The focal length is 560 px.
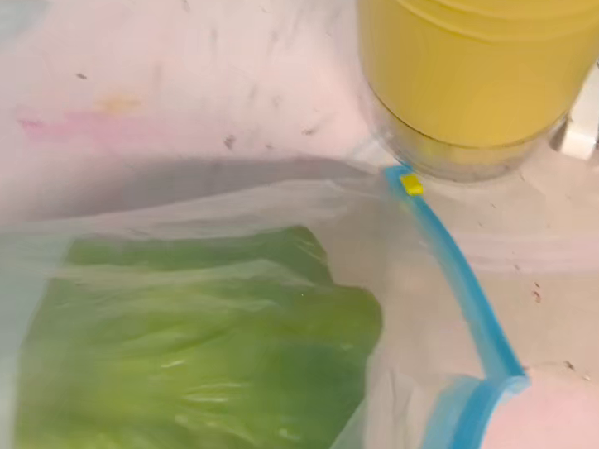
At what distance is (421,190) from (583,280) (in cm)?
9.0

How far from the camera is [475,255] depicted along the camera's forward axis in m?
0.263

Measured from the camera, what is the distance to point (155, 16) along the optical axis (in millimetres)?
347

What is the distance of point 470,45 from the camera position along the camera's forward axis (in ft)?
0.581

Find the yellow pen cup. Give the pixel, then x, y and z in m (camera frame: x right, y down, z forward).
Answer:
[505, 28], at (0.065, -0.058, 0.165)

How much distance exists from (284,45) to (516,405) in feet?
0.725

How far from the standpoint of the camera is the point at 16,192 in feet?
1.043

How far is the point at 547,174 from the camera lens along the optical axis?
271 millimetres

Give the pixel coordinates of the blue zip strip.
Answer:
(462, 286)

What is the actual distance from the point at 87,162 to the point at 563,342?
25.4 centimetres

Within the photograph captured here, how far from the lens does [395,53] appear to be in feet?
0.687

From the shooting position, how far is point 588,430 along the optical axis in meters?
0.228

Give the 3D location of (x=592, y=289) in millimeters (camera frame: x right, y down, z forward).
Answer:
(143, 31, 248)

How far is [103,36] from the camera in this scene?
0.347 m

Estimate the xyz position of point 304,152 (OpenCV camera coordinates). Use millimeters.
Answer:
(5, -35, 300)
